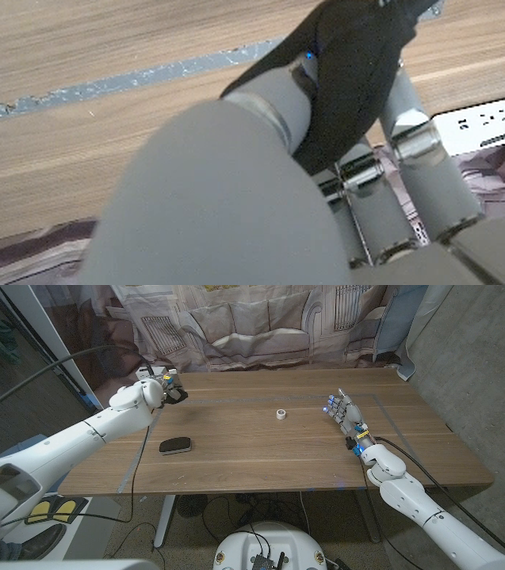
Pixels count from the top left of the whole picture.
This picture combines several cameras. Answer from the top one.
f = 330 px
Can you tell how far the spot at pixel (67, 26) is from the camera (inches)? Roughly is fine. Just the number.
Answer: 11
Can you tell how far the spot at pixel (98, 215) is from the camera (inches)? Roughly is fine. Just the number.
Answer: 23
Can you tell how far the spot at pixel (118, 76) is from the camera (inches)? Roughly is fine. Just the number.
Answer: 13
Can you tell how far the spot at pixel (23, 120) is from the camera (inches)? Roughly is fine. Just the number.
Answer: 14
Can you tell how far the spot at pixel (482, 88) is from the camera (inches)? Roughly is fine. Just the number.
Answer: 16
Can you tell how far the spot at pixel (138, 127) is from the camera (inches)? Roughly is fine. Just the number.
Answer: 15
